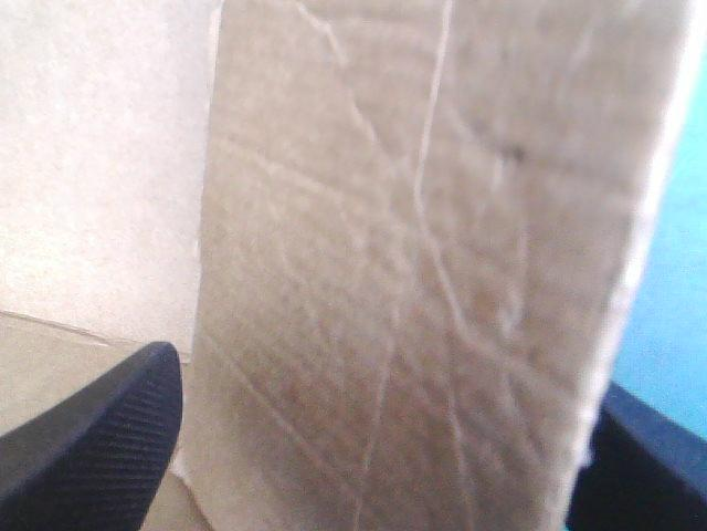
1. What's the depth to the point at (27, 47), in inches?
Around 7.3 inches
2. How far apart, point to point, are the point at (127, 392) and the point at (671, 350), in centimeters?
Around 15.2 centimeters
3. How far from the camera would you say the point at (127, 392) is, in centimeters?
Around 9.6 centimeters
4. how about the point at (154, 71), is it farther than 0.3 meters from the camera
No
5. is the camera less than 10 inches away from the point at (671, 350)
Yes
